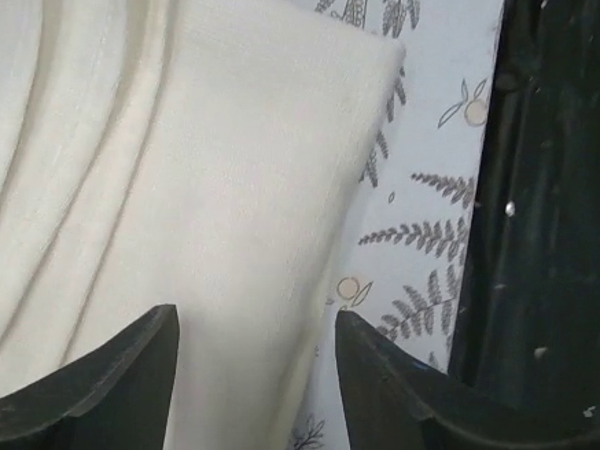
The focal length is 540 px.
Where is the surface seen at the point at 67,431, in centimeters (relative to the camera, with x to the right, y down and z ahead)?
(-3.0, 2.6, 6.5)

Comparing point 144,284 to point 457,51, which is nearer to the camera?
point 144,284

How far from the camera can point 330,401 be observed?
17.7 cm

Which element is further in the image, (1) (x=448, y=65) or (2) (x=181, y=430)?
(1) (x=448, y=65)

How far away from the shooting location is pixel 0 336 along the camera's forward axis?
15.4cm

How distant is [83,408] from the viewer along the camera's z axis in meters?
0.075

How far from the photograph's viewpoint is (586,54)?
0.194 metres

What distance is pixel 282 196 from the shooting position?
0.169 metres

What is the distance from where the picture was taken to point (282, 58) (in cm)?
17.3

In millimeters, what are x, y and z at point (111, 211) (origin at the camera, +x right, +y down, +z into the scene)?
(-60, -4, 167)

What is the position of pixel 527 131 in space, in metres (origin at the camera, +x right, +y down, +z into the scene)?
(0.077, -0.032, 0.190)

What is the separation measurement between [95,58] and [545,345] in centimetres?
17.6

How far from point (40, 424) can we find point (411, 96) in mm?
154

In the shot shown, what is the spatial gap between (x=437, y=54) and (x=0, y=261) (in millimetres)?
155

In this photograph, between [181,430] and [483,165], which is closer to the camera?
[181,430]

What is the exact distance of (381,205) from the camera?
182mm

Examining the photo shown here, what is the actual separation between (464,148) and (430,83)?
25 mm

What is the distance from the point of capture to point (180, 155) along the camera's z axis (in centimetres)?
16.8

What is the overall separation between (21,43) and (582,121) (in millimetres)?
183

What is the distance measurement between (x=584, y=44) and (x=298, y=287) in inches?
5.09

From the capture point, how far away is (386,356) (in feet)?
0.346
